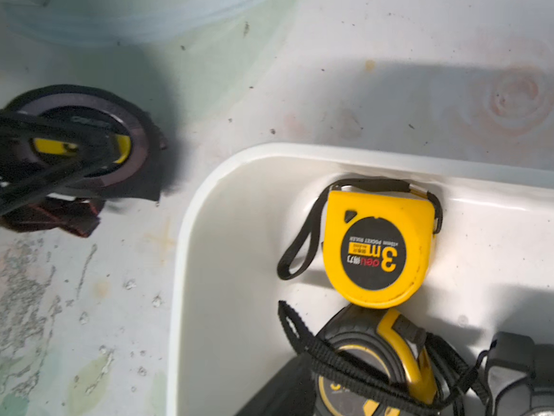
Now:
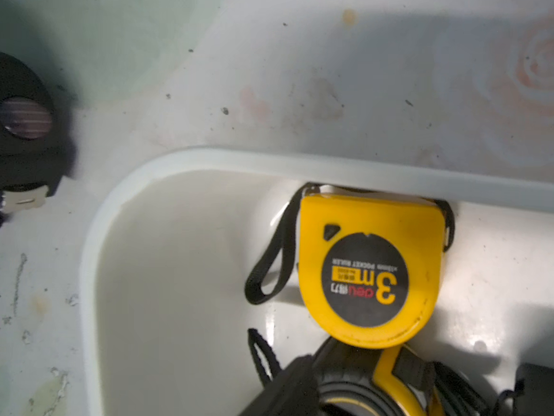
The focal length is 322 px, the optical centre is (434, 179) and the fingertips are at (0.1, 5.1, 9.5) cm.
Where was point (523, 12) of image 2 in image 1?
[494, 64]
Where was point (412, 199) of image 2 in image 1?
[411, 194]
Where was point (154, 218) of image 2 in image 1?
[229, 198]
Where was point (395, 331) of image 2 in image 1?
[394, 293]
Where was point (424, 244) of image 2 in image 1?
[419, 226]
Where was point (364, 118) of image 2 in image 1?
[377, 138]
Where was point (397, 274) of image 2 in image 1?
[397, 248]
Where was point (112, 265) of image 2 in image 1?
[201, 230]
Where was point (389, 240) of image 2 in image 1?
[393, 222]
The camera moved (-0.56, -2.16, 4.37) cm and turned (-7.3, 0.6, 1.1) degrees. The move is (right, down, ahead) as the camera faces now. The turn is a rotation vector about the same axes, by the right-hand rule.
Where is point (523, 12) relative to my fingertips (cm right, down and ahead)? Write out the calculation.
In image 1: (494, 64)
Lens distortion: small
Corrected for the turn = (494, 64) rotated by (7.3, -0.6, -1.1) degrees = (491, 14)
Disparity in x = 491 - 523 = -32 px
Pixels from centre = 491 - 434 = 57 px
Depth = (focal length · move right - pixels from centre · move ahead) / disparity = (322 · (-0.56) - 57 · 4.37) / (-32) = (-180.32 - 249.09) / (-32) = -429.41 / (-32) = 13.4 cm
Right of the camera ≈ 3.7 cm
Down from the camera ≈ -6.5 cm
From the fingertips = (right, down, depth) - fingertips = (3.7, -6.5, 13.4) - (0.1, 5.1, 9.5) = (3.6, -11.6, 3.9) cm
Between the fingers? no
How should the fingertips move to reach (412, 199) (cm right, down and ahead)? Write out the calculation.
In image 1: (411, 194)
Lens distortion: small
Corrected for the turn = (411, 194) rotated by (7.3, -0.6, -1.1) degrees = (407, 153)
Disparity in y = 153 - 199 = -46 px
Pixels from centre = 153 - 179 = -26 px
Depth = (focal length · move down - pixels from centre · move ahead) / disparity = (322 · (-2.16) - (-26) · 4.37) / (-46) = (-695.52 - (-113.62)) / (-46) = -581.9 / (-46) = 12.7 cm
Right of the camera = (x - centre x) · depth / focal length = (412 - 434) · 12.7 / 322 = -0.9 cm
Down from the camera = (y - centre y) · depth / focal length = (199 - 179) · 12.7 / 322 = 0.8 cm
From the fingertips = (right, down, depth) - fingertips = (-0.9, 0.8, 12.7) - (0.1, 5.1, 9.5) = (-1.0, -4.3, 3.2) cm
Between the fingers? no
